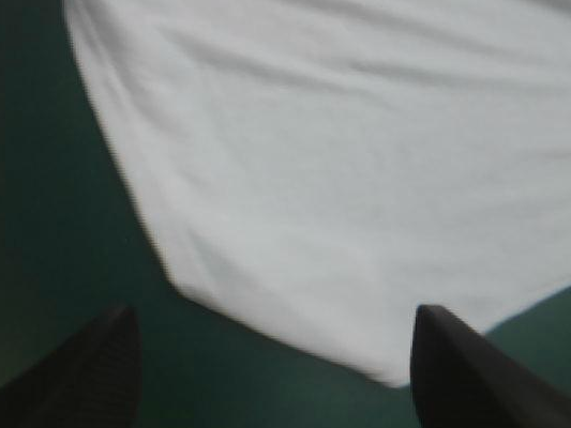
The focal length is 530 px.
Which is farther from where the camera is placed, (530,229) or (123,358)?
(530,229)

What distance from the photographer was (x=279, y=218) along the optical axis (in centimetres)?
29.9

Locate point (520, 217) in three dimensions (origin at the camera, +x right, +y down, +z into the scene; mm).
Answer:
(138, 2, 317)

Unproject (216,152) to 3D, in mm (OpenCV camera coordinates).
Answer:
(-39, -35, 303)

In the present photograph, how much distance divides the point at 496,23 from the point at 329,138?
13.4 cm

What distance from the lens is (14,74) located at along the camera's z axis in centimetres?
29.6

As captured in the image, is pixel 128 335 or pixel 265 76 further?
pixel 265 76

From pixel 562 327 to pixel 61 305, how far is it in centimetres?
27.6

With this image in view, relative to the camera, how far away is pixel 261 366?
0.282 meters

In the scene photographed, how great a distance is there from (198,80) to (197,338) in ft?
0.484

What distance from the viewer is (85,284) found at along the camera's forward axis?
27.9 cm

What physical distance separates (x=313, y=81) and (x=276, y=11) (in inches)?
1.99

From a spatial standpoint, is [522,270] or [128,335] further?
[522,270]

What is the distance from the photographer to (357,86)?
0.321 meters

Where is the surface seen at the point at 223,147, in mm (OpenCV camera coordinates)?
(-36, -39, 304)

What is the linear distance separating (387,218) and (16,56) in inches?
9.06

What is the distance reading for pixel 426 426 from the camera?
0.112 metres

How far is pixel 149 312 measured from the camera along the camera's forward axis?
0.280 m

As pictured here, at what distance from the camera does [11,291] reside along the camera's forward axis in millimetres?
274

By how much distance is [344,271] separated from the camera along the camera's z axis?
0.297m

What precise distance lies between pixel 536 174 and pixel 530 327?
9.0cm
